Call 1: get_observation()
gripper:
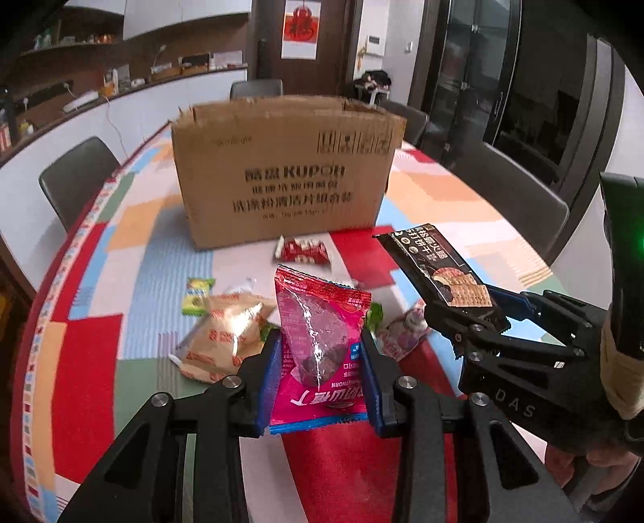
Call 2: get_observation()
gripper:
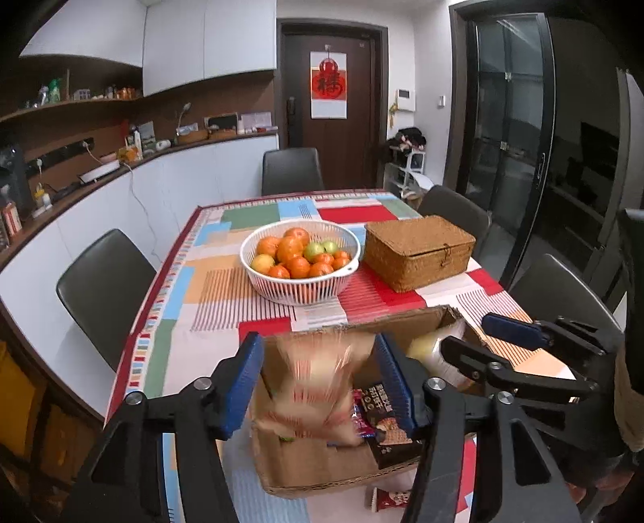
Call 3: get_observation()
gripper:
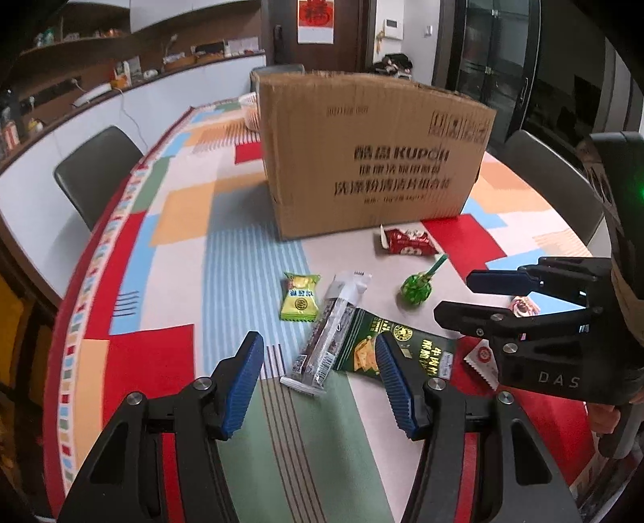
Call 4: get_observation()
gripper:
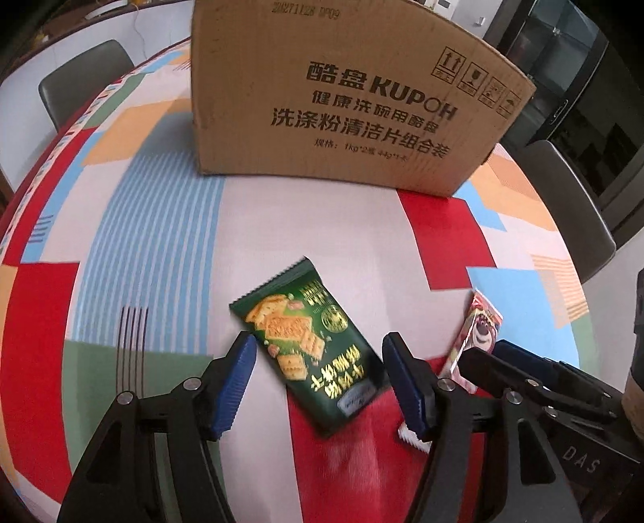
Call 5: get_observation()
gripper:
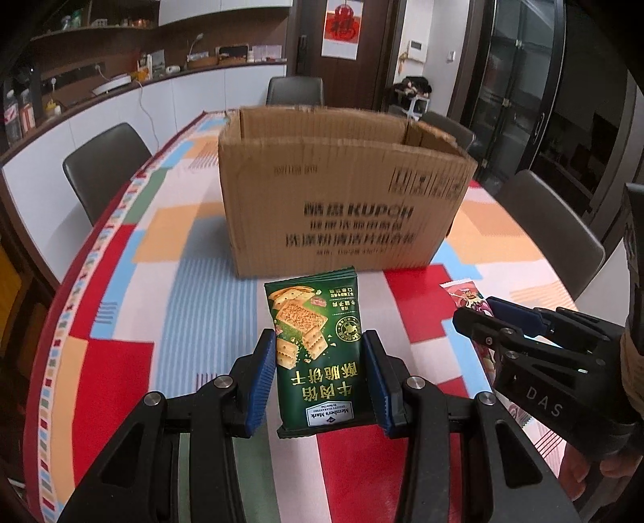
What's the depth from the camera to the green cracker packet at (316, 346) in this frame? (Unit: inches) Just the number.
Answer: 4.5
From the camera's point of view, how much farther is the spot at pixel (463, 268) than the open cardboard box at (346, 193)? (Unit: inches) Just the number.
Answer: 4.3
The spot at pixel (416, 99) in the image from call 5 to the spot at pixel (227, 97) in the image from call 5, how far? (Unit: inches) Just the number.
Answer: 59.2
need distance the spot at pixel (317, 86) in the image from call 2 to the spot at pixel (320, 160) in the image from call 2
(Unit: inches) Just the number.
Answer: 28.4
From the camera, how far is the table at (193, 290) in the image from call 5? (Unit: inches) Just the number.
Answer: 9.4
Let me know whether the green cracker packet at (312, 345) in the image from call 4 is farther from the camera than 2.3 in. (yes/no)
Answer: yes
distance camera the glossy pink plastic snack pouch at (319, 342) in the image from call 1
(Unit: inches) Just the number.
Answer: 4.3
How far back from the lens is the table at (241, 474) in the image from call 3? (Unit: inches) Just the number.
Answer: 4.4
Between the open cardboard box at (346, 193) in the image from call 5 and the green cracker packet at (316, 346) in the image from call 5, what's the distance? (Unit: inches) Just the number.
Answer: 5.0
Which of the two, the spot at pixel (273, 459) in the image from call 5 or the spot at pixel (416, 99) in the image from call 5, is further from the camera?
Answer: spot at pixel (416, 99) in the image from call 5
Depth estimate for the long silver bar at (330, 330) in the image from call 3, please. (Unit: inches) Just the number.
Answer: 6.5
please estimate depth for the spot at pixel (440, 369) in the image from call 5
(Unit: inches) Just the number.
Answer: 8.0
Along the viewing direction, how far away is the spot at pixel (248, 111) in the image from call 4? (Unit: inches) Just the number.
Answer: 4.7
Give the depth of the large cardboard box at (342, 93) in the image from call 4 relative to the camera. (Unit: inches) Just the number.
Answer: 4.5
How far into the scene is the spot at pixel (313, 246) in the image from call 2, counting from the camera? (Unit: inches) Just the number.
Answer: 20.9
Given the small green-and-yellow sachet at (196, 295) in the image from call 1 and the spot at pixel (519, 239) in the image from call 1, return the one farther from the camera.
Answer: spot at pixel (519, 239) in the image from call 1
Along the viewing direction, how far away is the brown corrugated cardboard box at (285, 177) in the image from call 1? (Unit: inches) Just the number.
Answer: 9.0
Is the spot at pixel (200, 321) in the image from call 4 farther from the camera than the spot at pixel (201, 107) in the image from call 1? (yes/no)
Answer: no
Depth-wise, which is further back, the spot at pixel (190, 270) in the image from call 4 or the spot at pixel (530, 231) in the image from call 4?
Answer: spot at pixel (530, 231) in the image from call 4
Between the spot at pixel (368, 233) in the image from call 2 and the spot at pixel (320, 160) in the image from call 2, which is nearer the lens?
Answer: spot at pixel (368, 233) in the image from call 2
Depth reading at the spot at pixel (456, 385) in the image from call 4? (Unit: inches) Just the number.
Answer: 2.9
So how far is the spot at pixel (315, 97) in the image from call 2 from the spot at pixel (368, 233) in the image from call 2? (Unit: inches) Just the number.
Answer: 74.9
